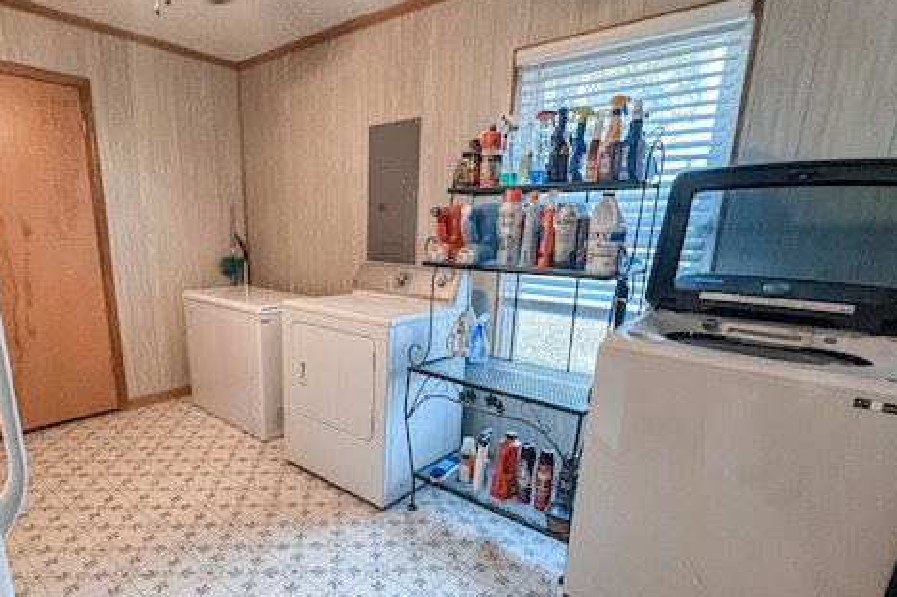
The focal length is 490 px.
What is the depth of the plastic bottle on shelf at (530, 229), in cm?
189.8
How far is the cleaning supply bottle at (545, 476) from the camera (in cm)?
195.9
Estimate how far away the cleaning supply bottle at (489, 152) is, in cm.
199.7
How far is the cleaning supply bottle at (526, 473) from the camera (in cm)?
203.1
